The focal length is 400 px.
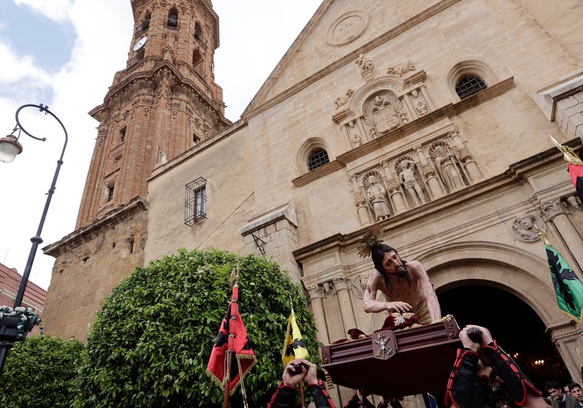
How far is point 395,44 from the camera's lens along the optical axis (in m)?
12.8

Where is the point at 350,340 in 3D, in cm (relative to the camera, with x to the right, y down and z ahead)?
(53, 122, 354)

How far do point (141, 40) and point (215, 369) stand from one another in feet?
101

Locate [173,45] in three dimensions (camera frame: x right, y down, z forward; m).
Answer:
(-8.58, -11.44, 29.59)

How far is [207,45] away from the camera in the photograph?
112 ft

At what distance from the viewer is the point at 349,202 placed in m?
10.9

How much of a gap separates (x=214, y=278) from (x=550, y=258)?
235 inches

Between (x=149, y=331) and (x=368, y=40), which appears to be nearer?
(x=149, y=331)

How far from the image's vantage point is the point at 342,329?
29.7ft

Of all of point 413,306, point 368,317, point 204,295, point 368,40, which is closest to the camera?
point 413,306

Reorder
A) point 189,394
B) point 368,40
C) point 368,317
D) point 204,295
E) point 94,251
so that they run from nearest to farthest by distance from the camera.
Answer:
point 189,394, point 204,295, point 368,317, point 368,40, point 94,251

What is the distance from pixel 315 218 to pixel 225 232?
11.9 ft

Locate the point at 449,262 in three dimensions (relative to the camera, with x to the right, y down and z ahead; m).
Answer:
(3.54, 1.31, 8.97)

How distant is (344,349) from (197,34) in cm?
3505

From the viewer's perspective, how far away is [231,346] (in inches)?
191

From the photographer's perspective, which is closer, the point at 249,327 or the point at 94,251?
the point at 249,327

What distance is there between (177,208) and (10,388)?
25.9 ft

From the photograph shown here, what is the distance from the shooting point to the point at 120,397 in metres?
7.03

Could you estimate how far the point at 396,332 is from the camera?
3.25 meters

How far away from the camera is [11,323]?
212 inches

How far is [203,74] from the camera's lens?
1254 inches

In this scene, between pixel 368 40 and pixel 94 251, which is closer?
pixel 368 40

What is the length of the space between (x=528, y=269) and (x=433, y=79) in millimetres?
6066
